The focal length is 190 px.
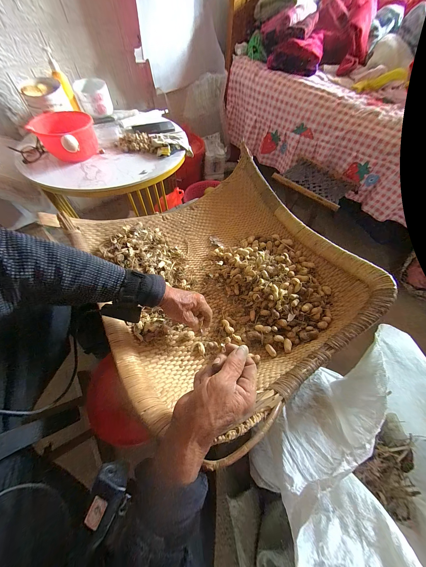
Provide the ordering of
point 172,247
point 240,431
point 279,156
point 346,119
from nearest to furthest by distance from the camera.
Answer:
1. point 240,431
2. point 172,247
3. point 346,119
4. point 279,156

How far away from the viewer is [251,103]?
104.9cm

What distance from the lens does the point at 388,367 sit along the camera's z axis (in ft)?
1.228

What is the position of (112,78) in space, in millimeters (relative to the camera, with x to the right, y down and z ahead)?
(-481, -981, 887)

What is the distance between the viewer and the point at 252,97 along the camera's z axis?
102.9cm

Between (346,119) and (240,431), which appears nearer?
(240,431)

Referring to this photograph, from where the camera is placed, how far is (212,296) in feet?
1.730

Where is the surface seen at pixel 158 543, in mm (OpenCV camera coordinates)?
(-48, 228, 163)

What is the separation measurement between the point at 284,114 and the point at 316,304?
3.547ft

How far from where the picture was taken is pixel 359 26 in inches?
40.12

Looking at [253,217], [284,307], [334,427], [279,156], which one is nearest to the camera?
[334,427]

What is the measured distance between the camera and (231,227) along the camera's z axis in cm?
65.6

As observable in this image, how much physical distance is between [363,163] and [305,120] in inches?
14.24

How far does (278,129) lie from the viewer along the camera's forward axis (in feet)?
3.421

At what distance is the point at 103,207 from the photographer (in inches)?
44.75

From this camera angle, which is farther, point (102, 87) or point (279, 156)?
point (279, 156)

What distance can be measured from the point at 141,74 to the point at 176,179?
454 mm

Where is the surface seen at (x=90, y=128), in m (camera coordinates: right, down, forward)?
(-0.384, -0.487, 0.582)

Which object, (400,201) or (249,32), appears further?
(249,32)

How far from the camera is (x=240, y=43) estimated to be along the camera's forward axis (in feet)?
3.207

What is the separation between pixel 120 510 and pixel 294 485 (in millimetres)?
199

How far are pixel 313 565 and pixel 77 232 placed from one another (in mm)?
737

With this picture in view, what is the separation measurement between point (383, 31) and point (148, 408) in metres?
2.343
